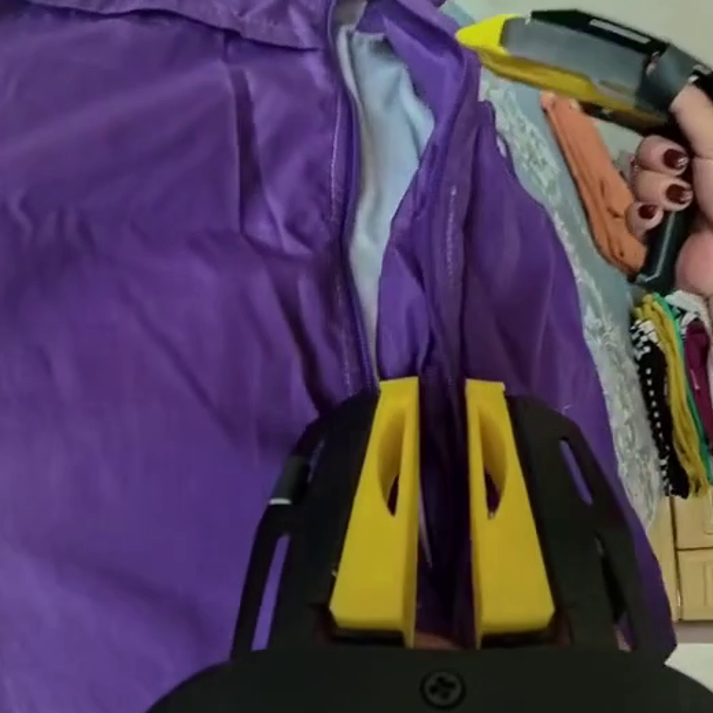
point (285, 129)/point (699, 556) farther from lens: Point (699, 556).
sensor-to-point (689, 423) distance: 61 cm.
point (355, 542) camera depth: 7 cm.
farther one between point (117, 451) and point (388, 636): Point (117, 451).
depth to point (343, 65): 28 cm.
